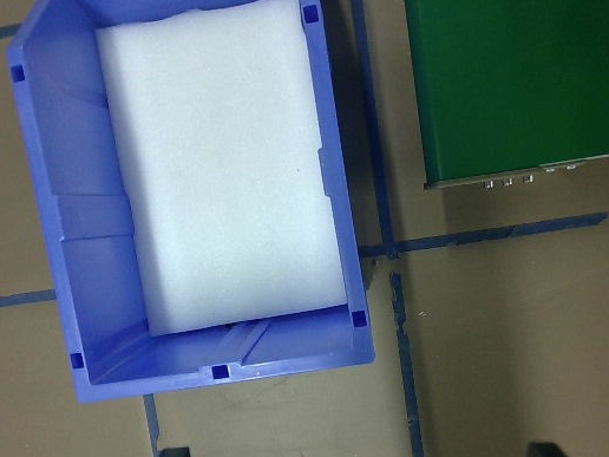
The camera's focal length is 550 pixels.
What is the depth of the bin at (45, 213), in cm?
35.9
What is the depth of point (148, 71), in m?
0.445
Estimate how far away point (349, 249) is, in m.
0.343
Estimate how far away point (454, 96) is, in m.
0.390
